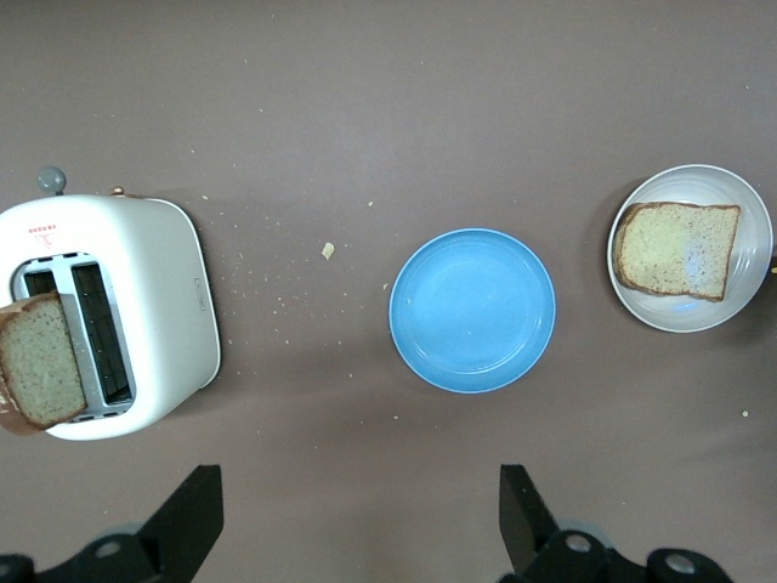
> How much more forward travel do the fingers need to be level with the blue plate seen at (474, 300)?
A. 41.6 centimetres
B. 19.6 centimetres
A
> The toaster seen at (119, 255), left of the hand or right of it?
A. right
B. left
B
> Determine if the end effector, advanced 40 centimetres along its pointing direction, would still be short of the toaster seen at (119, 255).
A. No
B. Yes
A
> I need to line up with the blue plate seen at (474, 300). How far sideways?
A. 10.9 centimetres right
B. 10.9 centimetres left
A
